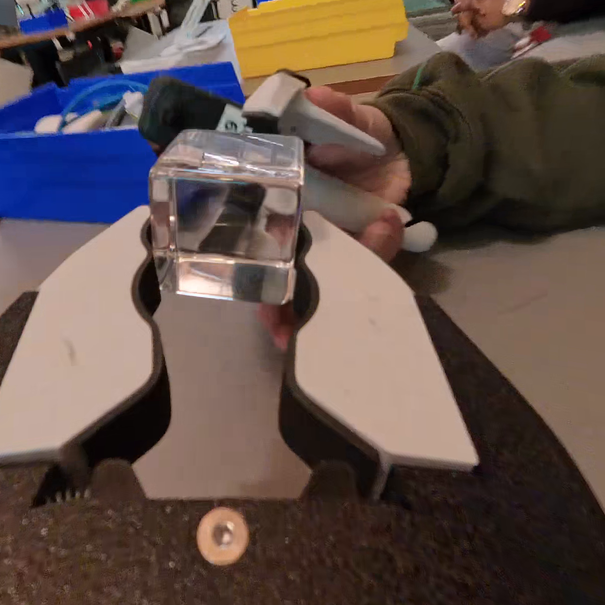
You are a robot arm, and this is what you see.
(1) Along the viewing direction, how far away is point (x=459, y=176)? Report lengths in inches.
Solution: Roughly 11.2 inches.
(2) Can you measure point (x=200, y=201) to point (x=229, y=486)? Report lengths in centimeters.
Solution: It comes to 15.1 centimeters.
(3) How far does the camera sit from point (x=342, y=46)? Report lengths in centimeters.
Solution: Its depth is about 69.6 centimeters.
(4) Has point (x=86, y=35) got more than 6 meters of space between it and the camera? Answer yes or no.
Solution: No
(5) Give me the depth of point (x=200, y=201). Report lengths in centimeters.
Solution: The camera is 10.0 centimeters from point (x=200, y=201).
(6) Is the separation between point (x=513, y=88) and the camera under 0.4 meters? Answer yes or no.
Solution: Yes
